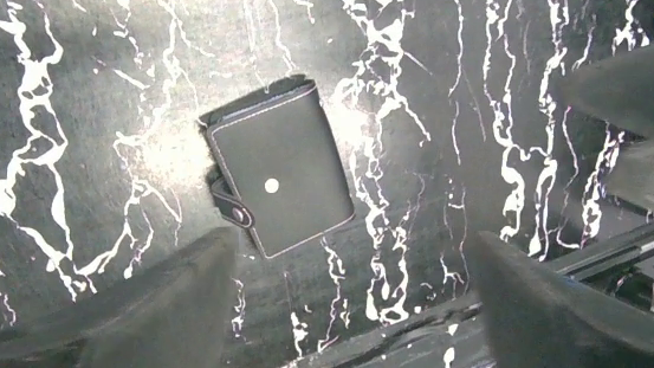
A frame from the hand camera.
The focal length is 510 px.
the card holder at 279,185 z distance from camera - 345 millimeters
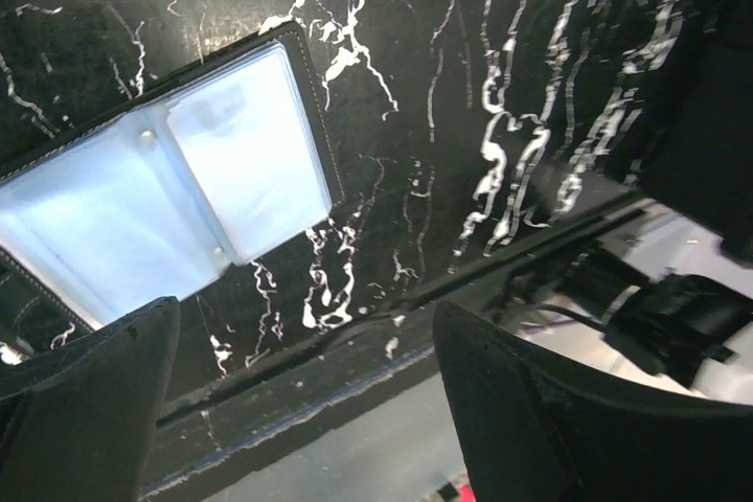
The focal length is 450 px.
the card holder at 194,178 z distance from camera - 202 millimeters
